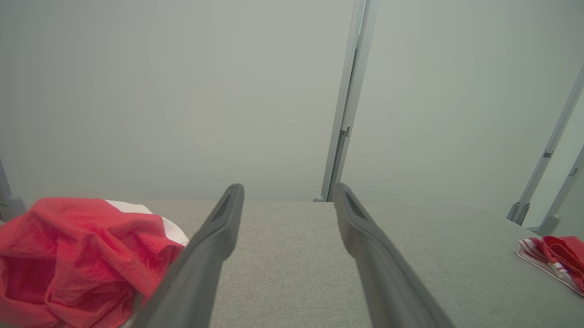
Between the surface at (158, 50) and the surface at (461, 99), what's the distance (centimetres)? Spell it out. Ninety-six centimetres.
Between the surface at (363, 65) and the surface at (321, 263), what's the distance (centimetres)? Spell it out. Sixty-two centimetres.
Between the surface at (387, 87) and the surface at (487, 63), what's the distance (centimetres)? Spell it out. Thirty-eight centimetres.
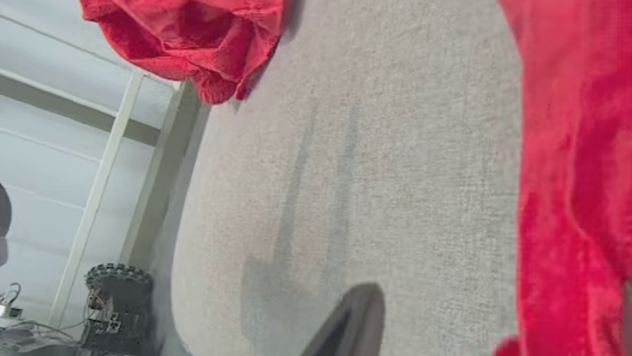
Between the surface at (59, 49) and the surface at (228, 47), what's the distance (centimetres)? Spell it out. Two hundred eleven centimetres.
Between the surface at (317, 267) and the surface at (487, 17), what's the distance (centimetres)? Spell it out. Twelve centimetres.
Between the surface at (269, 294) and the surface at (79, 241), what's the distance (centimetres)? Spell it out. Two hundred eighteen centimetres.
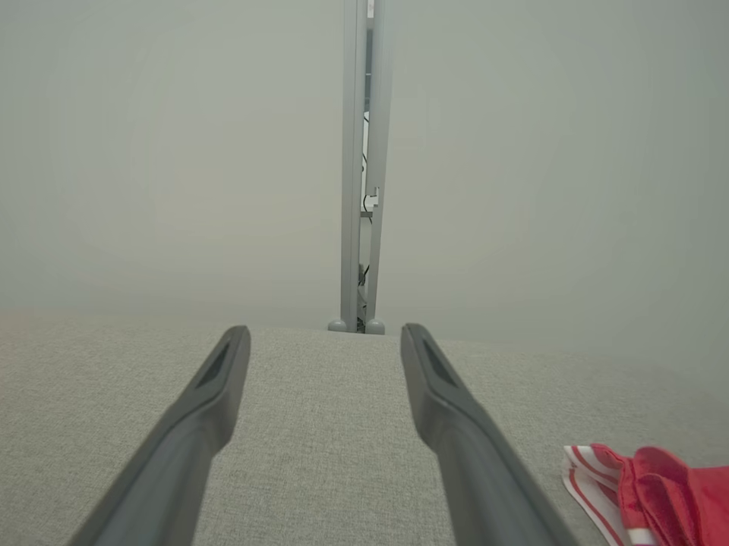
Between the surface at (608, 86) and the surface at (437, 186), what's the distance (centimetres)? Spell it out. Twenty-eight centimetres.
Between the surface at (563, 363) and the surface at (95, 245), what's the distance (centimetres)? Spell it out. Eighty centimetres.
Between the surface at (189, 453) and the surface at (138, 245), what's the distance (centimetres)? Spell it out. Seventy-five centimetres.
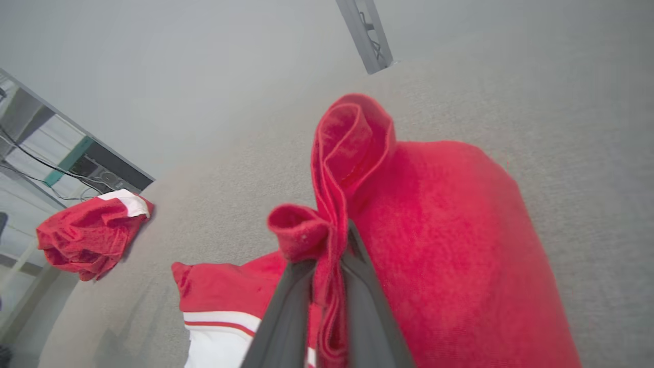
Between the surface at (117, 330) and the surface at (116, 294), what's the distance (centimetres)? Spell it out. Seven centimetres.
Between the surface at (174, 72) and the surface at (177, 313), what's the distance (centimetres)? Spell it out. Sixty-eight centimetres.
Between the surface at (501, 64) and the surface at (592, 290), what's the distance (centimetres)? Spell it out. Twenty-one centimetres.
